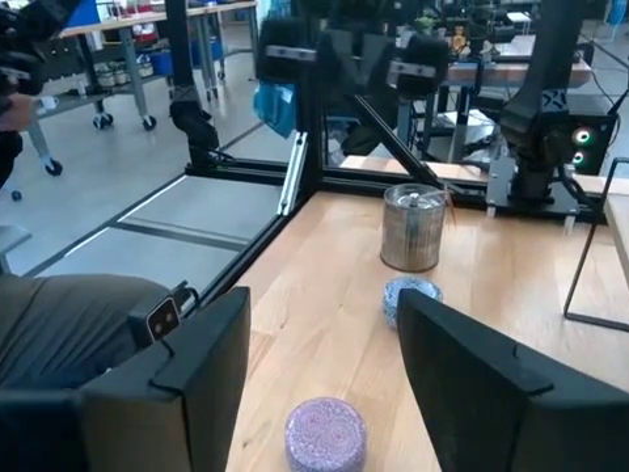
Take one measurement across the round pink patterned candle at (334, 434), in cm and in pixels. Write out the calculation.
Physical size ≈ 5.9 cm
Edges: (286, 434), (366, 434)
Size in the image = 366 − 286 = 80 px
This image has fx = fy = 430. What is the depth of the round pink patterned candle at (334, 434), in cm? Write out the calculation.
Depth = focal length × physical size / size in the image = 430 × 5.9 / 80 = 31.7 cm
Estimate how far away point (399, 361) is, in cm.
42.0
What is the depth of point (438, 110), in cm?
339.6
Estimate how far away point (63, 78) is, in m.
3.71
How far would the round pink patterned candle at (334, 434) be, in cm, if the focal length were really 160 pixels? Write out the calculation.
Depth = focal length × physical size / size in the image = 160 × 5.9 / 80 = 11.8 cm
